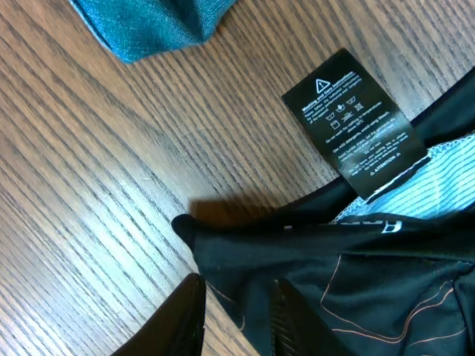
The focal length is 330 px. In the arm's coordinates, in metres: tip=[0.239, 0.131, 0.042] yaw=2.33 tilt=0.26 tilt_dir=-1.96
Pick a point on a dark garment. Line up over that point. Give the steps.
Dark garment: at (441, 287)
Spot straight below the gripper: (250, 226)
Gap right in the picture ≈ 0.083 m
Gap up in the picture ≈ -0.024 m
Picture right, in the arm's axes = (cos(yaw), sin(yaw)) = (cos(2.33), sin(2.33)) = (-0.688, 0.725)
Picture up, in the arm's axes = (-sin(yaw), cos(yaw)) = (-0.725, -0.688)
Move = gap right * picture right + gap up * picture up = 0.083 * (-0.688, 0.725) + (-0.024) * (-0.725, -0.688) = (-0.040, 0.077) m
New position = tip + move = (0.239, 0.131) + (-0.040, 0.077) = (0.199, 0.208) m
Length of the move = sqrt((-0.040)^2 + 0.077^2) = 0.087 m
Lined up already (within 0.02 m)? 0.087 >= 0.02, so no
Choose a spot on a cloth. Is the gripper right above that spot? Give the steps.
Cloth: at (143, 24)
Spot straight below the gripper: (250, 226)
Gap right in the picture ≈ -0.035 m
Gap up in the picture ≈ 0.078 m
Picture right, in the arm's axes = (cos(yaw), sin(yaw)) = (cos(2.33), sin(2.33)) = (-0.688, 0.725)
Picture up, in the arm's axes = (-sin(yaw), cos(yaw)) = (-0.725, -0.688)
Move = gap right * picture right + gap up * picture up = -0.035 * (-0.688, 0.725) + 0.078 * (-0.725, -0.688) = (-0.032, -0.079) m
New position = tip + move = (0.239, 0.131) + (-0.032, -0.079) = (0.207, 0.052) m
Length of the move = sqrt((-0.032)^2 + (-0.079)^2) = 0.085 m
Lined up (within 0.02 m)? 0.085 >= 0.02, so no
